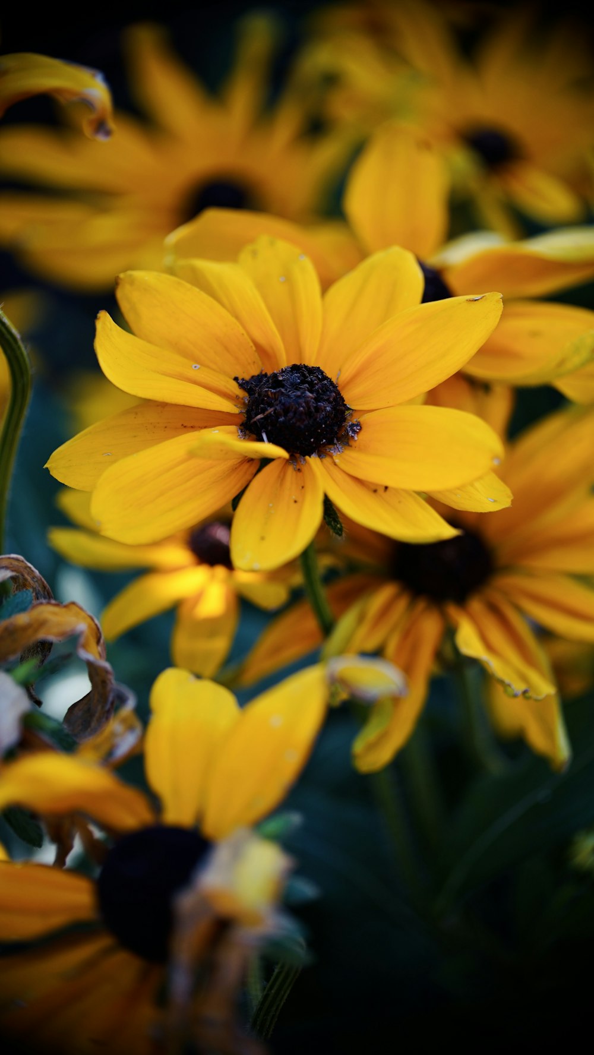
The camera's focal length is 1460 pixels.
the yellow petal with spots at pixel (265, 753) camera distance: 20 centimetres
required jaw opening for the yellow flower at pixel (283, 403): 7 centimetres
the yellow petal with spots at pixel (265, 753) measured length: 3 centimetres
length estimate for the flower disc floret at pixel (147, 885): 2 centimetres
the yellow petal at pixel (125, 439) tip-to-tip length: 3 centimetres
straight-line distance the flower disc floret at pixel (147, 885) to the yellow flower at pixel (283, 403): 8 centimetres
